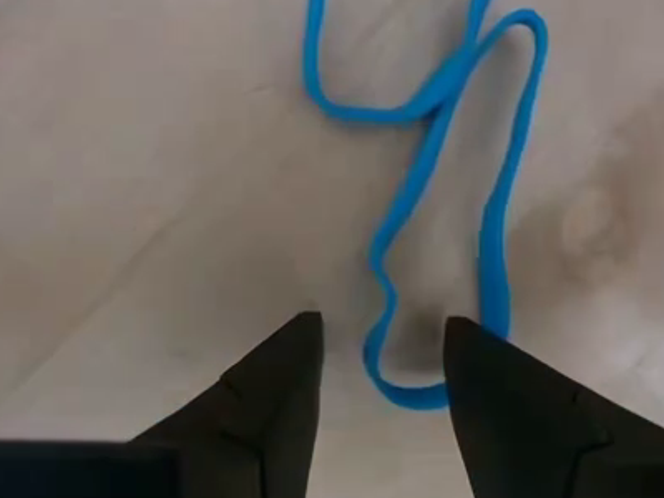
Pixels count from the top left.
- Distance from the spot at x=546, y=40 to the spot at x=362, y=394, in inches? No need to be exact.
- approximately 3 inches
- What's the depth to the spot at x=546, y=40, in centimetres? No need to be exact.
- approximately 10 centimetres
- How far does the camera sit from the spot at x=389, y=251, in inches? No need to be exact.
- approximately 4 inches
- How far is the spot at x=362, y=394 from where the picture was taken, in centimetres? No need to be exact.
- approximately 12 centimetres
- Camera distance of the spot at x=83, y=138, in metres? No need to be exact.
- approximately 0.10 metres
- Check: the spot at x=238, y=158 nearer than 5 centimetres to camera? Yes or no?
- no
